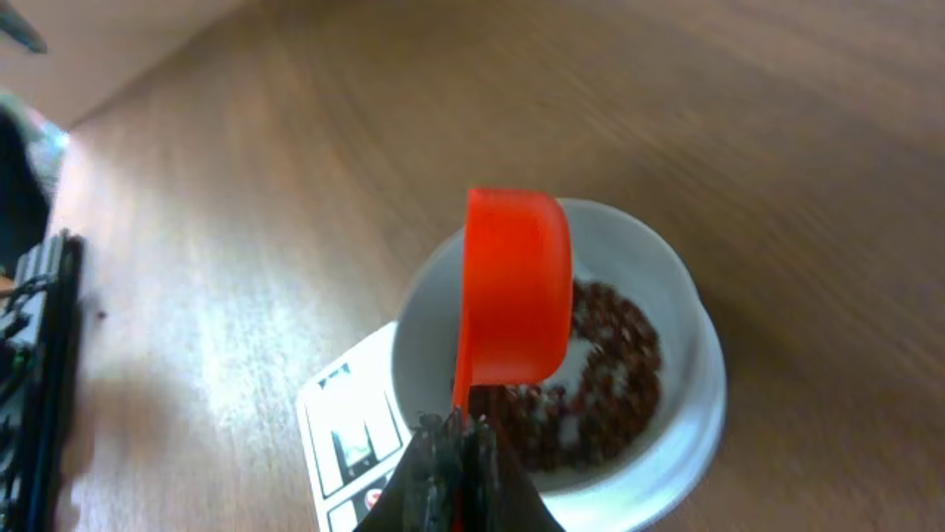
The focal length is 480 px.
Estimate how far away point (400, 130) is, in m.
0.431
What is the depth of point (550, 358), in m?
0.117
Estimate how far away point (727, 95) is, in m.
0.315
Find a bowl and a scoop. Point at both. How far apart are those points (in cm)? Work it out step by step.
Bowl: pixel (622, 253), depth ≈ 20.3 cm
Scoop: pixel (517, 251), depth ≈ 11.4 cm
Difference across the image ≈ 5.4 cm
Depth difference = 20.3 − 11.4 = 8.9 cm
Straight-line distance = √(difference across the image² + depth difference²) = √(5.4² + 8.9²) = 10.4 cm
